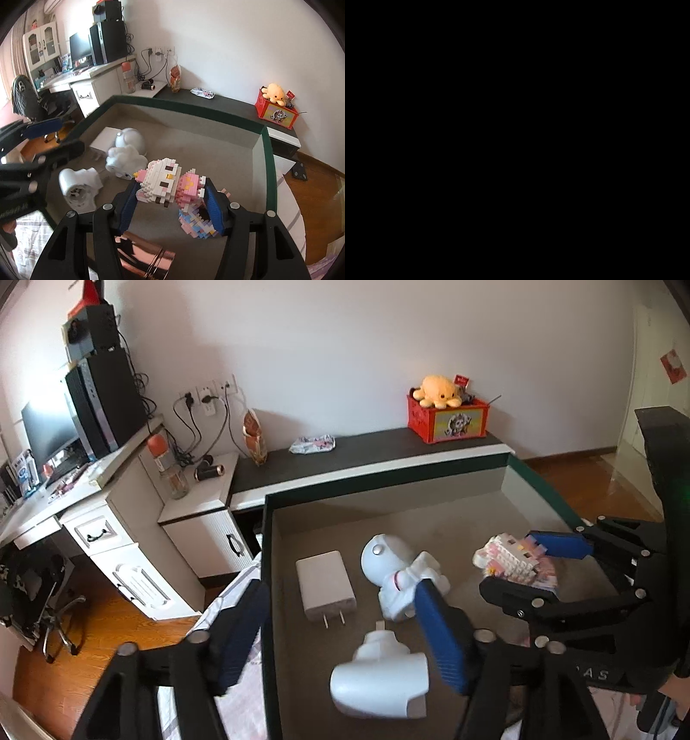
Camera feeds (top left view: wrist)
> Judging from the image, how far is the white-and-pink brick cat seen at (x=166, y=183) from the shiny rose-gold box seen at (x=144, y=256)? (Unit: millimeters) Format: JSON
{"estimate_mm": 65}
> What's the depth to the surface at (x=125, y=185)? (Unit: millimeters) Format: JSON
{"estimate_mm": 165}
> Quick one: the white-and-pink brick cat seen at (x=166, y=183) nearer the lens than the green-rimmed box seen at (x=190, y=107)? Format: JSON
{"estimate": true}
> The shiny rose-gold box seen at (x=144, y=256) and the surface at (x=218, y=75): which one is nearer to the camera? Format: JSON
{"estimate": "shiny rose-gold box seen at (x=144, y=256)"}
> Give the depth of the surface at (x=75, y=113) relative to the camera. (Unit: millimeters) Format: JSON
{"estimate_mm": 1680}
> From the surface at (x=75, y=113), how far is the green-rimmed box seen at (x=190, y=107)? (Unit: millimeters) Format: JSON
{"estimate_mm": 2191}
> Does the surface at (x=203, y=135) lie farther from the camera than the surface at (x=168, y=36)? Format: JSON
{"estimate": false}
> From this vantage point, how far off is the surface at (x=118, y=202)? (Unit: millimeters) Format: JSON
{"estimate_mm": 79}
